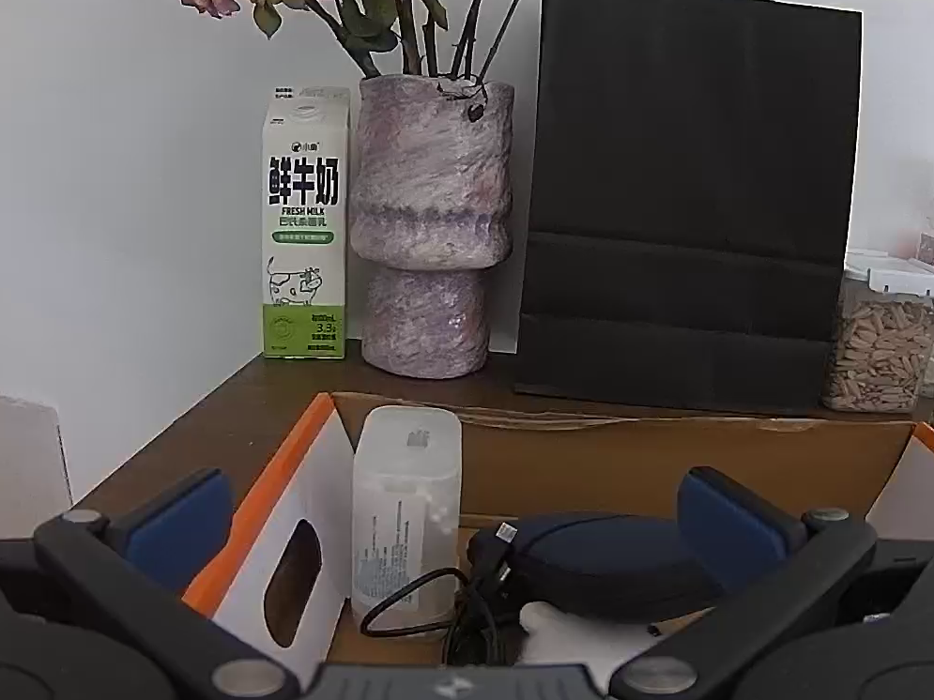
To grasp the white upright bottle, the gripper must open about 4.1 cm.
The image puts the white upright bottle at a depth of 25.2 cm.
